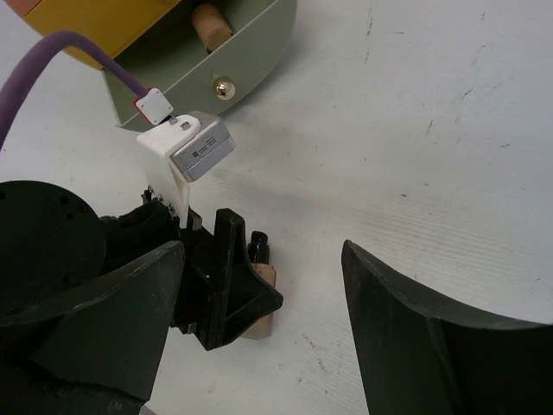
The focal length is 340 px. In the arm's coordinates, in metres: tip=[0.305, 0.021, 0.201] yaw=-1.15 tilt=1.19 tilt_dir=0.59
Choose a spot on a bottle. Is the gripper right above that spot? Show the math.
Bottle: at (265, 327)
Where the gripper would land: (345, 280)
Error right in the picture ≈ -0.075 m
Error up in the picture ≈ -0.043 m
Picture right, in the arm's axes = (cos(yaw), sin(yaw)) = (cos(-1.15), sin(-1.15)) = (0.408, -0.913)
Picture up, in the arm's axes = (-sin(yaw), cos(yaw)) = (0.913, 0.408)
Move = error right · picture right + error up · picture up = -0.075 · (0.408, -0.913) + (-0.043) · (0.913, 0.408) = (-0.070, 0.051) m
Target = tip + move = (0.305, 0.021) + (-0.070, 0.051) = (0.235, 0.072) m
Distance to move = √((-0.070)² + 0.051²) = 0.087 m
Lined up (within 0.02 m)? 0.087 ≥ 0.02, so no
